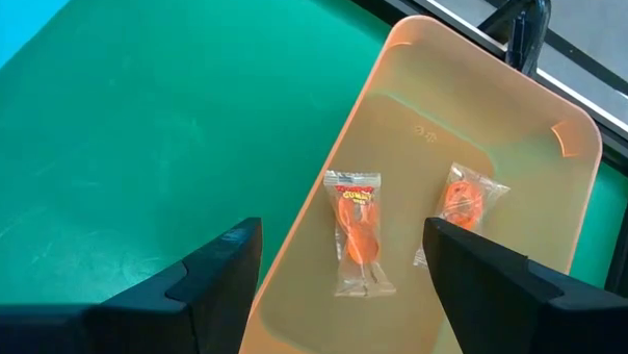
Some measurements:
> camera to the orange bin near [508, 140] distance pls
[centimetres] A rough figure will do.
About 22 cm from the camera.
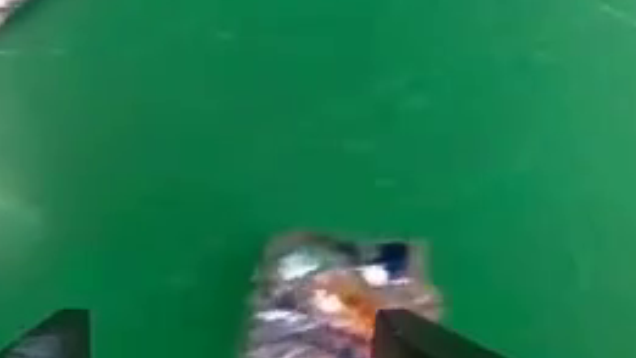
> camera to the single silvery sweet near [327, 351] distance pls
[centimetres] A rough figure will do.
About 13 cm from the camera.
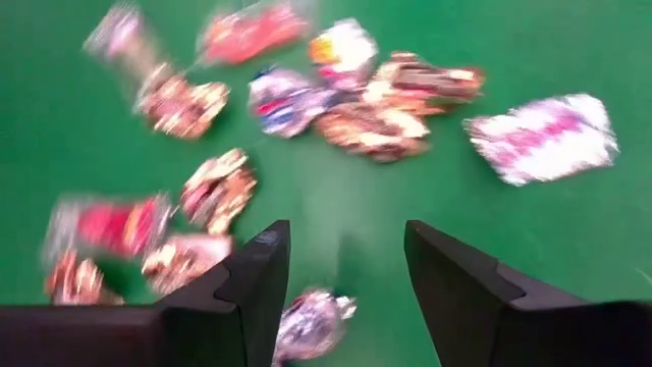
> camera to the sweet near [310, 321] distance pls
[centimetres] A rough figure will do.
About 14 cm from the camera.
